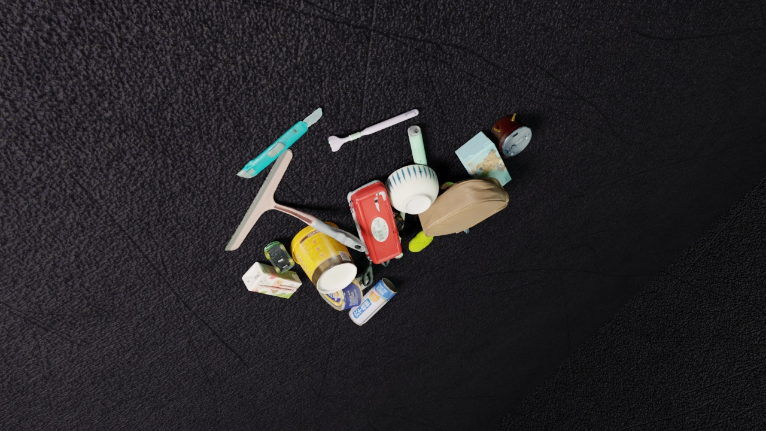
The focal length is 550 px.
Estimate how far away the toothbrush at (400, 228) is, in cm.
130.6
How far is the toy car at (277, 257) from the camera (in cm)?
113.9
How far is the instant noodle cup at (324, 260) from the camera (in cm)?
115.9
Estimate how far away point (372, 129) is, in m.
1.024
